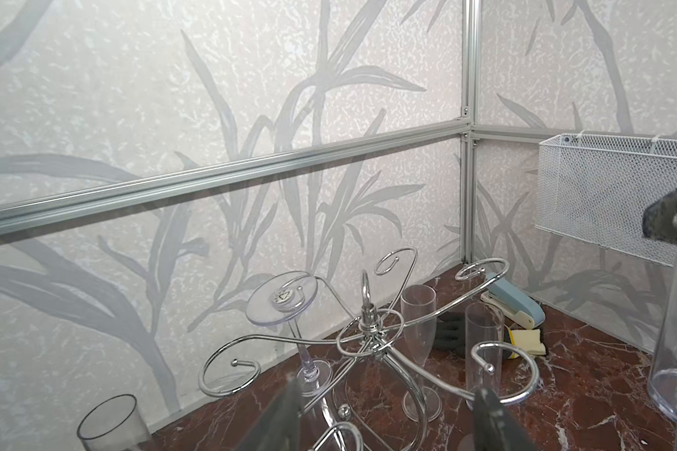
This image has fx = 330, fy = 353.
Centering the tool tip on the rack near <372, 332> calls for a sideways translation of 8 millimetres left.
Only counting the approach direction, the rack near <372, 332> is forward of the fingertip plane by 134 millimetres.
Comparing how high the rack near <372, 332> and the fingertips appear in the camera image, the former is higher.
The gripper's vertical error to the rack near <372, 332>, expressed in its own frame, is 107 millimetres down.
